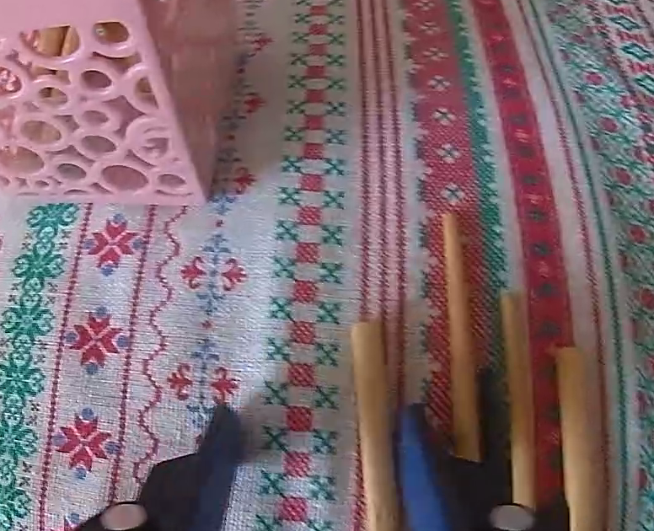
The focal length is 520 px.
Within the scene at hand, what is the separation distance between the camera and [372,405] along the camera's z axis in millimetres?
123

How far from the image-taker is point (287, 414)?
0.125 meters

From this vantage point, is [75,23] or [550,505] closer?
[75,23]

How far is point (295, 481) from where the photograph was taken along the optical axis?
11.9cm

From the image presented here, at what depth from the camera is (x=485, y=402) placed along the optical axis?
12.6cm

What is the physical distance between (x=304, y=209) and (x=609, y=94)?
4.98 inches

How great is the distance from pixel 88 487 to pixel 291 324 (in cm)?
6.9

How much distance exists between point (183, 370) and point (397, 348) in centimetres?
5.6

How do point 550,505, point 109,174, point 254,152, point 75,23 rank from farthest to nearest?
point 254,152 → point 109,174 → point 550,505 → point 75,23

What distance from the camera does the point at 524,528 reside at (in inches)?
2.88

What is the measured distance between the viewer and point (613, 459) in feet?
0.392

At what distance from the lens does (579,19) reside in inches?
7.43

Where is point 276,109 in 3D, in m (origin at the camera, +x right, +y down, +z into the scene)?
(-0.016, -0.050, 0.161)

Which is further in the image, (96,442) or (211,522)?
(96,442)

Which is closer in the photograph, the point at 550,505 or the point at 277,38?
the point at 550,505

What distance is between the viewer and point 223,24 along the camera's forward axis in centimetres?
13.7

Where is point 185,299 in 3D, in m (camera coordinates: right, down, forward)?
(-0.038, 0.009, 0.136)

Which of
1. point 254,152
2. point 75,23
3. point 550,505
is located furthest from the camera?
point 254,152

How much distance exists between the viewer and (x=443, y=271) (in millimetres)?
141

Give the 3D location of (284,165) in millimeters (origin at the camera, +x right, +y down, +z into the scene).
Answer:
(-13, -30, 153)

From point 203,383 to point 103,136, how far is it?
67 millimetres
